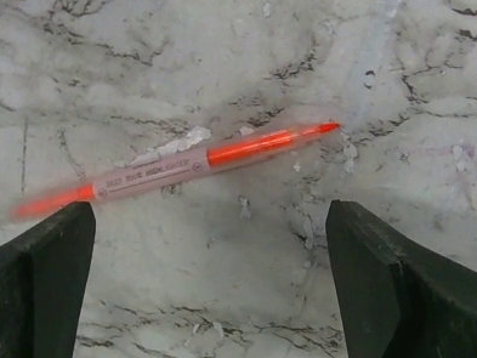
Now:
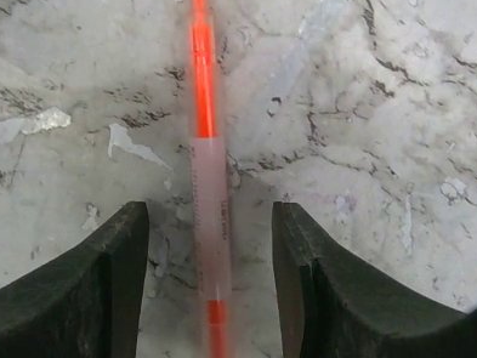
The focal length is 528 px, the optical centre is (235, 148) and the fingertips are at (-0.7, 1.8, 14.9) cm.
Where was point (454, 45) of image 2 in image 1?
out of view
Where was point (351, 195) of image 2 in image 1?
[466, 143]
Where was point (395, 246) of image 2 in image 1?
out of view
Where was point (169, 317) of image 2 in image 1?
[327, 284]
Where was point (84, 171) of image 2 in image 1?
[230, 170]
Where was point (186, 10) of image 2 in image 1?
[274, 21]
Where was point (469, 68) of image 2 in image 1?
out of view
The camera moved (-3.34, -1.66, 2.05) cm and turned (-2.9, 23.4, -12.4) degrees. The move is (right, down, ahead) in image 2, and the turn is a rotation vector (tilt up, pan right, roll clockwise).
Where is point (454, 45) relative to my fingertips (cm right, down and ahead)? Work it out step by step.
In image 1: out of view, so can't triangulate
Estimated depth ≈ 15.0 cm
Right of the camera = (x - centre x) × depth / focal length = (454 - 235) × 15.0 / 528 = 6.2 cm
Down from the camera = (y - centre y) × depth / focal length = (45 - 148) × 15.0 / 528 = -2.9 cm
Offset = (right, down, depth) - fingertips = (6.2, -2.9, 15.0) - (-0.7, 1.8, 14.9) = (6.9, -4.7, 0.1) cm
Between the fingers? no
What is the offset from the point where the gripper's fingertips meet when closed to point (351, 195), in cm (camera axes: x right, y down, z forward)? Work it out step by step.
In image 1: (466, 143)
Lens distortion: small
Corrected for the turn = (466, 143) rotated by (2.9, -23.4, 12.4) degrees = (238, 141)
Shift in x = 238 - 351 = -113 px
Pixels from centre = 238 - 235 = 3 px
Depth = (focal length × move right - pixels from centre × move ahead) / shift = (528 × (-3.34) - 3 × 2.05) / (-113) = (-1763.52 - 6.15) / (-113) = -1769.67 / (-113) = 15.7 cm
Right of the camera = (x - centre x) × depth / focal length = (351 - 235) × 15.7 / 528 = 3.4 cm
Down from the camera = (y - centre y) × depth / focal length = (195 - 148) × 15.7 / 528 = 1.4 cm
Offset = (right, down, depth) - fingertips = (3.4, 1.4, 15.7) - (-0.7, 1.8, 14.9) = (4.1, -0.4, 0.8) cm
Between the fingers? maybe
